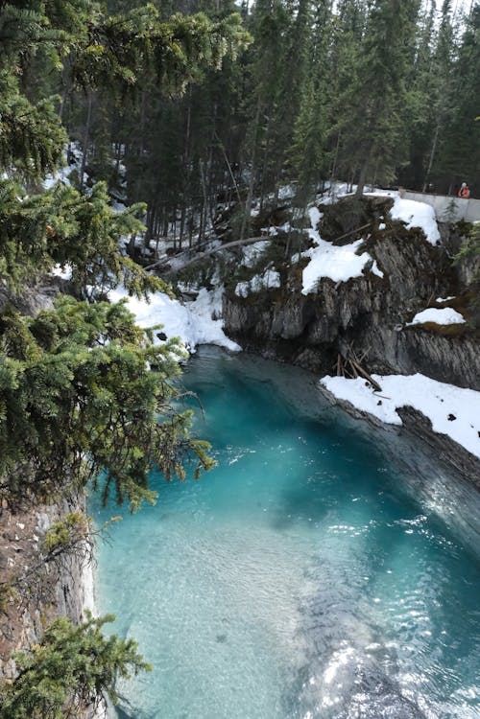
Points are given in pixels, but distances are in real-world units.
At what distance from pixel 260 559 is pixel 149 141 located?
3281 cm

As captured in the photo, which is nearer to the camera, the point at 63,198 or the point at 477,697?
the point at 63,198

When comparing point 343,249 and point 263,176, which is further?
point 263,176

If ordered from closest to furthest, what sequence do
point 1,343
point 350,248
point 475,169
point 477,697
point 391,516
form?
point 1,343
point 477,697
point 391,516
point 350,248
point 475,169

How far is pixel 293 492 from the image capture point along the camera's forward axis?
15.8 metres

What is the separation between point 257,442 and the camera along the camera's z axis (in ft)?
61.6

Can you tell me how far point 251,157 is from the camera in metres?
36.4

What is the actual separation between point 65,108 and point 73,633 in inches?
1377

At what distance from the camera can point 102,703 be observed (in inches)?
327

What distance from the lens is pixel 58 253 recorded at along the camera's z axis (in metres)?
4.43

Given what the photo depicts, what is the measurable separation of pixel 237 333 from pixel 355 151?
1493cm

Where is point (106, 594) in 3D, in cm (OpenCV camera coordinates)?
(-321, 565, 1080)

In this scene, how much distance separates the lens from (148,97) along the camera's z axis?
34781mm

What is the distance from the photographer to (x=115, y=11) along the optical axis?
4147 cm

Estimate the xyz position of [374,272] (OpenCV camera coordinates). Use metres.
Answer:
(7.82, -5.03, 26.11)

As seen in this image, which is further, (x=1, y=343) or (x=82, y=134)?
(x=82, y=134)

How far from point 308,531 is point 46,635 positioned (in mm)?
10520

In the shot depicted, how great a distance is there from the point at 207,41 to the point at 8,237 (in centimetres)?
308

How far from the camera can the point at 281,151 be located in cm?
3378

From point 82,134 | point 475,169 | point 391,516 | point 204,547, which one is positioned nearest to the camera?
point 204,547

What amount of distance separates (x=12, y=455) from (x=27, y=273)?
2.12 meters

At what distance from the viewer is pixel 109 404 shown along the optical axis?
3701 mm

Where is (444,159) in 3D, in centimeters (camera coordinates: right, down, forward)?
(1541, -1505, 3388)
